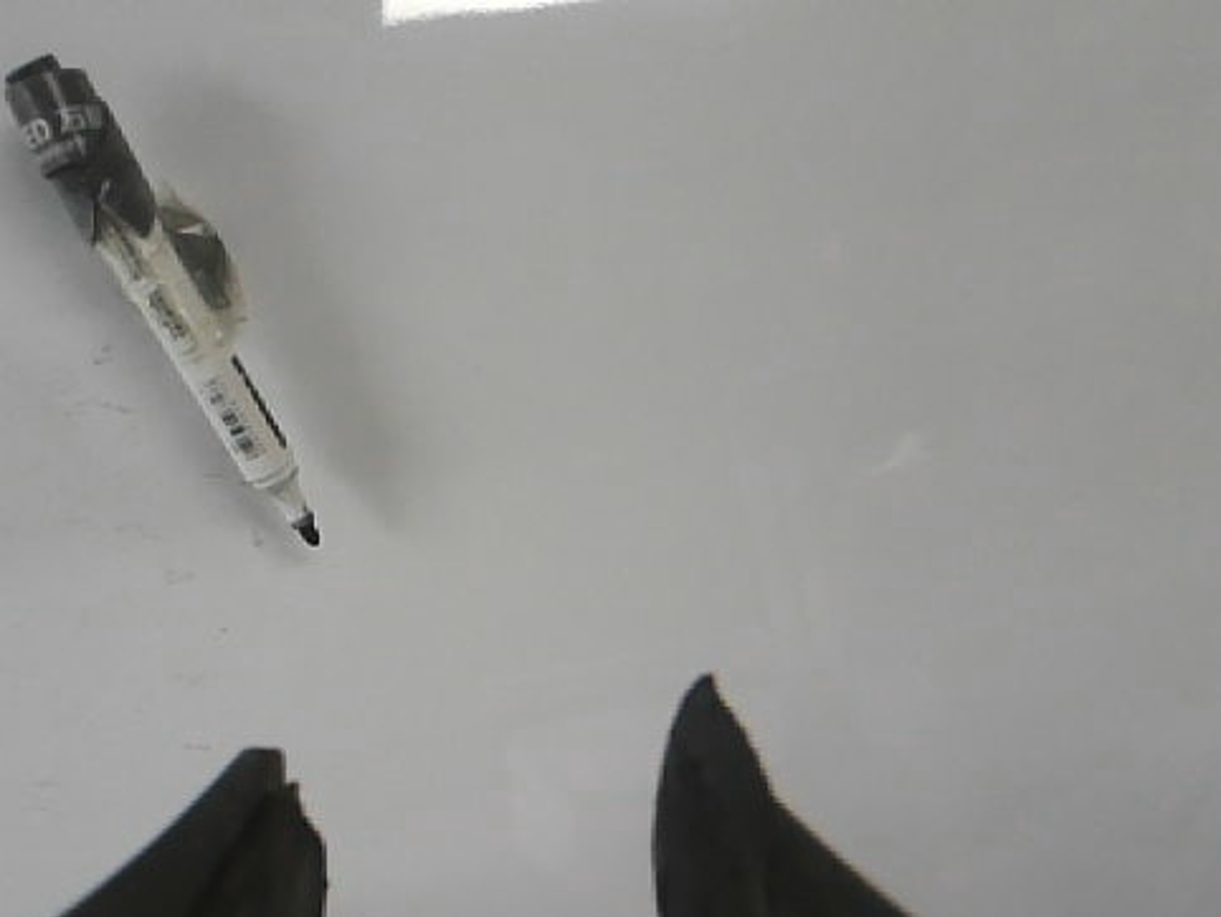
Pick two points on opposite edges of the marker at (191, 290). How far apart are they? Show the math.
Physical size: about 2.8 cm
Opposite edges: (145, 321), (232, 263)
Size in pixels = sqrt((232 - 145)^2 + (321 - 263)^2) = 105 px
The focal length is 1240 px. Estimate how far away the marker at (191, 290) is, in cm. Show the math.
Depth = focal length * physical size / size in pixels = 1240 * 2.8 / 105 = 33.1 cm
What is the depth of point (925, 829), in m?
0.414
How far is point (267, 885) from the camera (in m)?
0.096
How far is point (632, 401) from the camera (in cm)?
35.3
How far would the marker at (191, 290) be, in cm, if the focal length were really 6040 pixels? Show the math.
Depth = focal length * physical size / size in pixels = 6040 * 2.8 / 105 = 161.1 cm
